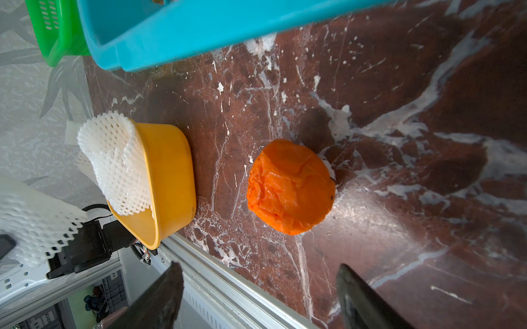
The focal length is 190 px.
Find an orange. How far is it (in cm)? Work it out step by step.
Location: (291, 184)
Edge pixels: (254, 161), (326, 214)
Apparent size = √((326 − 254)² + (214 − 161)²) = 89 px
Actual size ≈ 5.6 cm
Depth = focal length × actual size ÷ apparent size = 190 × 5.6 ÷ 89 = 12.0 cm
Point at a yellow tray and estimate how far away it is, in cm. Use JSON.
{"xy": [165, 143], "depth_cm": 22.7}
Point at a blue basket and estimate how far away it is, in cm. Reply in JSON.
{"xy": [140, 34], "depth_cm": 8.1}
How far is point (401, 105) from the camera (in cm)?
11.1
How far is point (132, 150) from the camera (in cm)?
19.3
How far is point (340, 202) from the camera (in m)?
0.14
